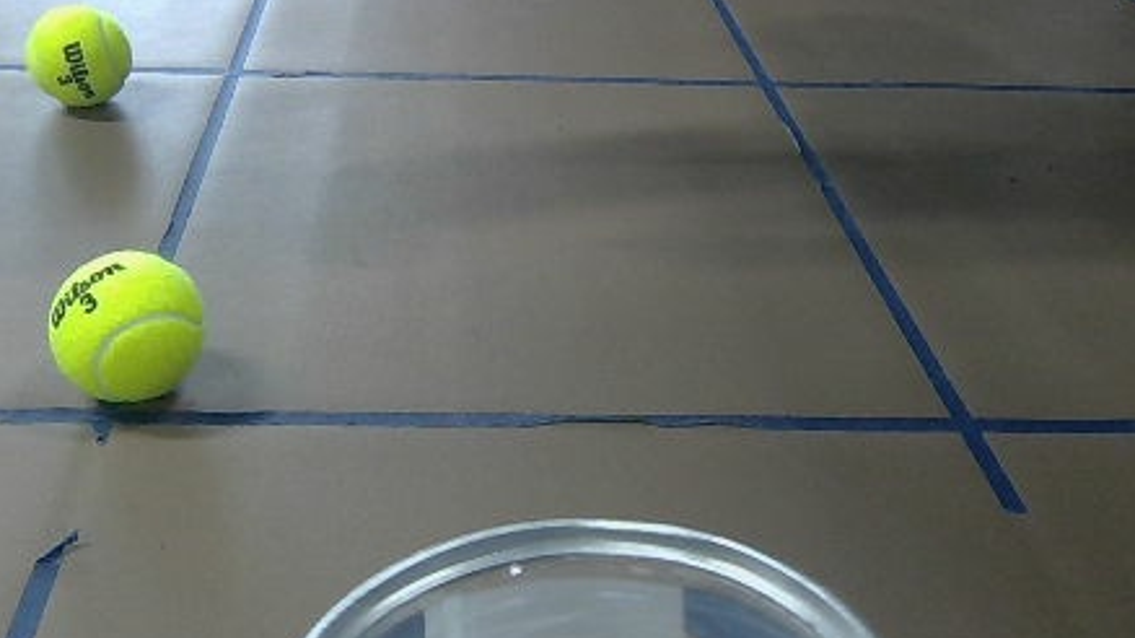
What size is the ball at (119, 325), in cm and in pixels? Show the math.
Actual span: about 6.5 cm
Opposite edges: (50, 325), (203, 325)
Span in the image = 203 - 50 = 153 px
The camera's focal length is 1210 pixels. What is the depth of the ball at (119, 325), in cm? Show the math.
Depth = focal length * actual span / span in the image = 1210 * 6.5 / 153 = 51.4 cm
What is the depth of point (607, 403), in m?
0.569
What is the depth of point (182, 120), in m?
0.816
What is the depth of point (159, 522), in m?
0.489
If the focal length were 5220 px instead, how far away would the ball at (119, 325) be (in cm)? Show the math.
Depth = focal length * actual span / span in the image = 5220 * 6.5 / 153 = 221.8 cm
